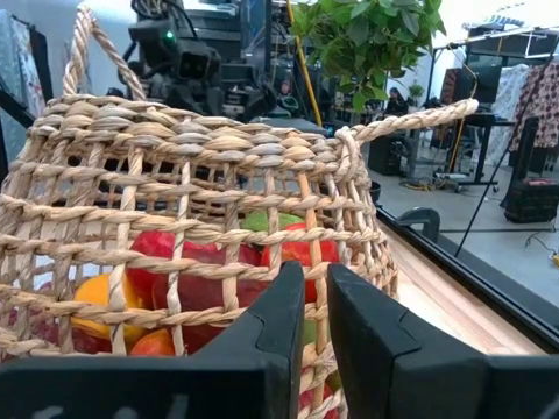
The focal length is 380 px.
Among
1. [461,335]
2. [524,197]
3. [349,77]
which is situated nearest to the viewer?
[461,335]

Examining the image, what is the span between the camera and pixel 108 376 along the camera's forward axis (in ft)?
0.11

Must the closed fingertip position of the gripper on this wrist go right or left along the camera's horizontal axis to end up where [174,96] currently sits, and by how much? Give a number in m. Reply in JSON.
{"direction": "left", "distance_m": 0.151}

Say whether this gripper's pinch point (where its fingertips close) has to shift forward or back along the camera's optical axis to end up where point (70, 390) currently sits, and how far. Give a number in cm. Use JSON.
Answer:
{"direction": "back", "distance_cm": 7.4}

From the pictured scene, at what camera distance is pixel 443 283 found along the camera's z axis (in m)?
0.53

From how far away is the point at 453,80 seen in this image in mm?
4718

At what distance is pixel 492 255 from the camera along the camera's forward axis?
297.7cm

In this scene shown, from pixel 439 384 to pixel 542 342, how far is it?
452 millimetres

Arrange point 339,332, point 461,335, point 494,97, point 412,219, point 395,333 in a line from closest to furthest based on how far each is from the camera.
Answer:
1. point 395,333
2. point 339,332
3. point 461,335
4. point 412,219
5. point 494,97

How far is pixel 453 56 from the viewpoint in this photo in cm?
475.5

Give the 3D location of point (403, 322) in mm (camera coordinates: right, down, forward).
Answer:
(22, 21, 68)

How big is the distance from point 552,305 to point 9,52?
9.155 feet

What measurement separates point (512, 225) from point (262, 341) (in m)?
4.32

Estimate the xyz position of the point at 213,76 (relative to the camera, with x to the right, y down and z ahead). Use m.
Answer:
(-0.096, -0.194, 0.551)

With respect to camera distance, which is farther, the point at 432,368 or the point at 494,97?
the point at 494,97

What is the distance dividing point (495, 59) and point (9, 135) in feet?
17.82

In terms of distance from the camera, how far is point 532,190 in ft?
11.91

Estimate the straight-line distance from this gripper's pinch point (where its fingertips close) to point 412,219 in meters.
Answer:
0.66

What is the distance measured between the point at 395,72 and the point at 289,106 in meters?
0.99

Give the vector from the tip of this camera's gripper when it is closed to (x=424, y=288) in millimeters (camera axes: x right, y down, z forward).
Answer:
(186, 88, 401)

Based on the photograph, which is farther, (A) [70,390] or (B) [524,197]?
(B) [524,197]

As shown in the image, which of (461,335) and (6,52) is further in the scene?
(6,52)

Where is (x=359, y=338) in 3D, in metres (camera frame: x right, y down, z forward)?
(0.016, 0.026, 0.077)

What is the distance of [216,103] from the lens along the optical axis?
0.53 meters

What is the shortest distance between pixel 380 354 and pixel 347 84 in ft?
1.98

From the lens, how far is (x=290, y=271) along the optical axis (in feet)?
0.32

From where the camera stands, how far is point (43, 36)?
4.50 meters
